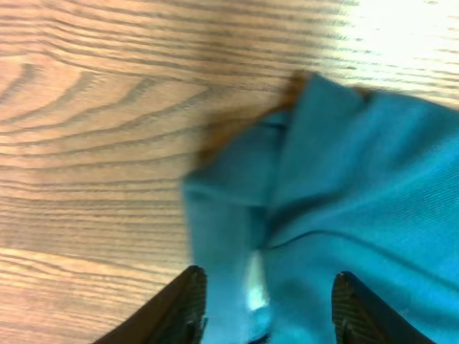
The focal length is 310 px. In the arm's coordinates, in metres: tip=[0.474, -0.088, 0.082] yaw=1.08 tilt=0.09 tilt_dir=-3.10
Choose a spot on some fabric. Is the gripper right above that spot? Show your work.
Fabric: pixel (383, 186)
Where the gripper would land: (277, 181)
Gap right in the image: about 0.056 m
Gap up in the image: about -0.001 m
Image right, in the arm's axes = (cos(yaw), sin(yaw)) = (cos(1.08), sin(1.08)) = (0.471, 0.882)
Image up, in the arm's axes = (-sin(yaw), cos(yaw)) = (-0.882, 0.471)
Move = gap right * image right + gap up * image up = 0.056 * (0.471, 0.882) + (-0.001) * (-0.882, 0.471) = (0.027, 0.049) m
Goal = tip + move = (0.474, -0.088) + (0.027, 0.049) = (0.501, -0.039) m
Distance to move = sqrt(0.027^2 + 0.049^2) = 0.056 m
Lined up (within 0.02 m)? 0.056 >= 0.02, so no
